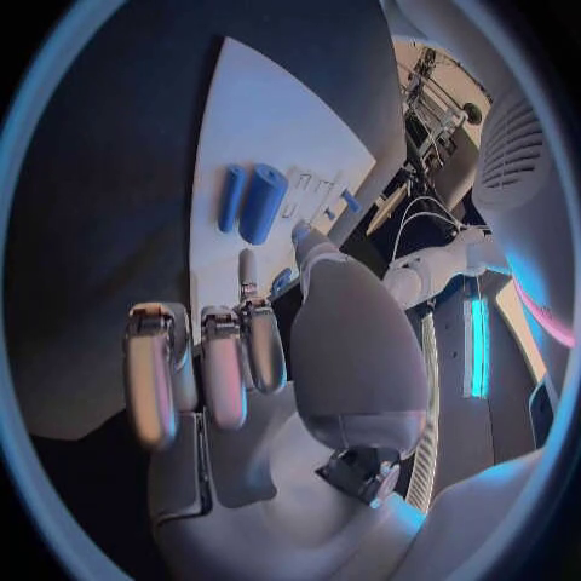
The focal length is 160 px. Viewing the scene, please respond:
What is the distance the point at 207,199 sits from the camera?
11.9 cm

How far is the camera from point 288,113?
0.107 metres

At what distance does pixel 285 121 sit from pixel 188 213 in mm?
104

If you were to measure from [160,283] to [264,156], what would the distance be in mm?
145

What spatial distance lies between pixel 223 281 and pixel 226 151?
0.517 ft

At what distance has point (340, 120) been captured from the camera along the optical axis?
14.8cm

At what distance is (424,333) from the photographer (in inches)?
83.43

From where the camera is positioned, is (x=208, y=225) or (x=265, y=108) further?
(x=208, y=225)

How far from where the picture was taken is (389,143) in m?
0.281

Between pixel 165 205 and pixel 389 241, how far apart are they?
2831 millimetres

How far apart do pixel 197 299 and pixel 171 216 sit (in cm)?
12.8

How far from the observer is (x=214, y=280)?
0.213 meters

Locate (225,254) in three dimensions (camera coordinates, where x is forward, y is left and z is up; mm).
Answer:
(192, 75, 35)

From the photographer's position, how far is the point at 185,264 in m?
0.153

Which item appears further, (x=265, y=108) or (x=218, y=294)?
(x=218, y=294)

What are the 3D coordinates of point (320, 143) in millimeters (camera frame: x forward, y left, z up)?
(158, -39, 137)

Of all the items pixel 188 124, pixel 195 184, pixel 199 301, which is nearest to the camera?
pixel 188 124

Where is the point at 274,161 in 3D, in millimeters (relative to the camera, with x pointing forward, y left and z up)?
(139, 12, 100)

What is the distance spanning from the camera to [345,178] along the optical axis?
262mm

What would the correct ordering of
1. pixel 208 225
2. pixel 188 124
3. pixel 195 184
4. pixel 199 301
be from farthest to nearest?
pixel 199 301 → pixel 208 225 → pixel 195 184 → pixel 188 124

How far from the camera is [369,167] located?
0.305 m

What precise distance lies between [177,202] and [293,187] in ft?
0.414

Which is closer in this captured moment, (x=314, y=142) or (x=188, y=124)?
(x=188, y=124)
